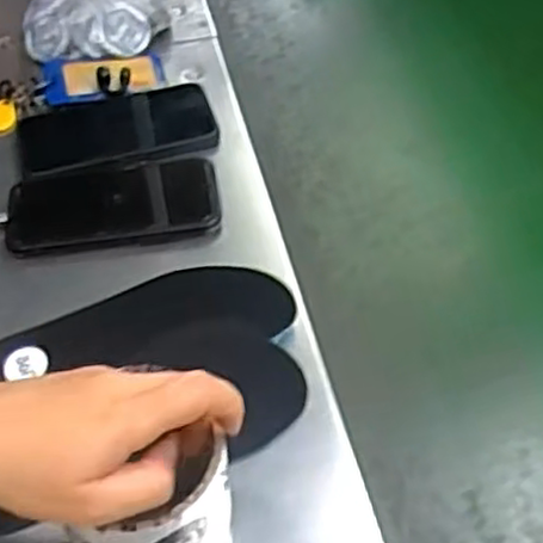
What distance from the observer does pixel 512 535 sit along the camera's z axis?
50.2cm

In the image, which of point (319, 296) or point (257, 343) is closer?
point (257, 343)

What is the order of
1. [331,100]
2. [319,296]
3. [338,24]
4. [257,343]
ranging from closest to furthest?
[257,343] → [319,296] → [331,100] → [338,24]

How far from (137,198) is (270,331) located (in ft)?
0.558

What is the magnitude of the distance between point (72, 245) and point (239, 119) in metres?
0.203

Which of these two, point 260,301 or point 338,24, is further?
point 338,24

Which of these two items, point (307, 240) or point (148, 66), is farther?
point (148, 66)

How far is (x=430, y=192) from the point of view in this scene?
0.670 metres

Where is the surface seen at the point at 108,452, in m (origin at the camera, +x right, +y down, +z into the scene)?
(-0.067, 0.074, 0.343)

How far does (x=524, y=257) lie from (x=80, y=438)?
0.394 meters

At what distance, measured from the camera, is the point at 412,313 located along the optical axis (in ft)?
1.973

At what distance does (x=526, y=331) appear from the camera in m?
0.600

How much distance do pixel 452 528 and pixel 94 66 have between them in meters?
0.493

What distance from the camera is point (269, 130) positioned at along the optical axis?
727mm

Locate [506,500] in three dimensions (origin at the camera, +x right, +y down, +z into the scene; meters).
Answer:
(0.136, 0.132, 0.513)

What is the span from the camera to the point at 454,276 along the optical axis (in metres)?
0.620

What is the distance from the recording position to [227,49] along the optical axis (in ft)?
2.684

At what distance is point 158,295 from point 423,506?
0.704 ft

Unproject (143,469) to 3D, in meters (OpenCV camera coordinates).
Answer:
(-0.054, 0.083, 0.354)

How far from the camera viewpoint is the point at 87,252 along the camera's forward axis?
622 mm

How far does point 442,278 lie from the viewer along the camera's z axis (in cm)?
61.8

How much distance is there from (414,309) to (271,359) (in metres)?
0.120

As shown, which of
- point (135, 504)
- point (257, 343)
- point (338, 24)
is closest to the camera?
point (135, 504)
